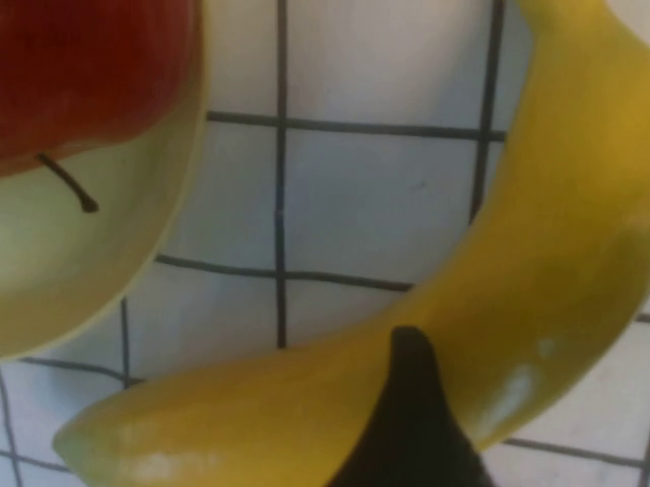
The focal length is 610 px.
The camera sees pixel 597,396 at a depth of 0.175 meters.
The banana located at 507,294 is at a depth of 0.139 meters.
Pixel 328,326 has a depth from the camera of 0.195 meters.
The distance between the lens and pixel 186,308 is 0.209 meters.
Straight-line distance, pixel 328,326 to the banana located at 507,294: 0.070 meters.
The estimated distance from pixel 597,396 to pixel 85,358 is 0.172 meters.
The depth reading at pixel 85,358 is 0.228 meters.
